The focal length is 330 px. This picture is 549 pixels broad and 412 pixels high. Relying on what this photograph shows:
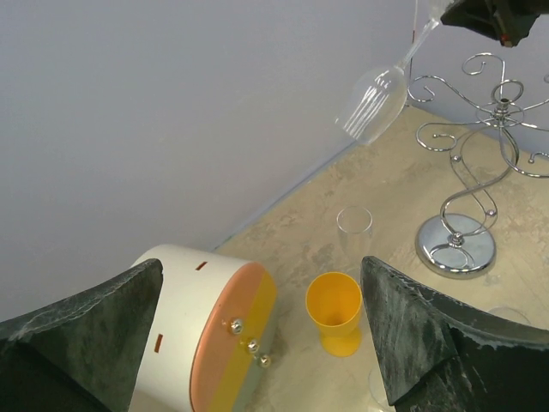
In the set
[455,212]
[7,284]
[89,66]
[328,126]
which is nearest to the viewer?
[89,66]

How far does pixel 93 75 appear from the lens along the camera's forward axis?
48.3 cm

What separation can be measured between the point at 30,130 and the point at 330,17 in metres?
0.588

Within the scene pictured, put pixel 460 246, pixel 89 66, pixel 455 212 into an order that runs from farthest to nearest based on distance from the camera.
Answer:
pixel 455 212, pixel 460 246, pixel 89 66

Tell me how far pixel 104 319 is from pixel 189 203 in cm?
62.3

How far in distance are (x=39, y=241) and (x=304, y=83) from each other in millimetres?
593

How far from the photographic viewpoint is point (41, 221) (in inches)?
21.09

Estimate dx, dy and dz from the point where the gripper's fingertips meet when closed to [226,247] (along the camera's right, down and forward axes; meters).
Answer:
(-0.117, 0.067, 0.647)

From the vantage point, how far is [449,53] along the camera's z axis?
2.759 feet

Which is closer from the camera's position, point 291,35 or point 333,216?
point 291,35

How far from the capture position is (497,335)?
2.54 inches

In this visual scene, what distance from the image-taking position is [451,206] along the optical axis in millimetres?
738

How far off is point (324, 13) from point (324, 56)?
8.5cm

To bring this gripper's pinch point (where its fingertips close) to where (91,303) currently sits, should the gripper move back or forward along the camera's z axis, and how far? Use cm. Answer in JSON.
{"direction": "back", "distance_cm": 5.4}

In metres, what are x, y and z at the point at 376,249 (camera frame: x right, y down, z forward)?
(0.207, 0.086, 0.710)

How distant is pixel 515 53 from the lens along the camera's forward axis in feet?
2.370

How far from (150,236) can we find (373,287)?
0.634 m

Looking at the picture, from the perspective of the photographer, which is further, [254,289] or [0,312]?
[0,312]

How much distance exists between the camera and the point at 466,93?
34.09 inches

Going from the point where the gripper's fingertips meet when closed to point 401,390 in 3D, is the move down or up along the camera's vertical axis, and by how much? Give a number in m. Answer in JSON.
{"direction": "down", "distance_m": 0.031}

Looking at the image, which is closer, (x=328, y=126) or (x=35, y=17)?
(x=35, y=17)

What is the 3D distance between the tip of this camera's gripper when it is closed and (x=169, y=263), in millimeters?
377

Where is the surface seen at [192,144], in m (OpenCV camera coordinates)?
(-0.166, -0.124, 0.642)

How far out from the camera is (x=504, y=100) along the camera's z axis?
0.427m

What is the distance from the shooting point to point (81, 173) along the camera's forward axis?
53.9 cm

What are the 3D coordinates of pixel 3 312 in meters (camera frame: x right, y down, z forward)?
(-0.475, 0.179, 0.568)

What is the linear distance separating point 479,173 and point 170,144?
694 millimetres
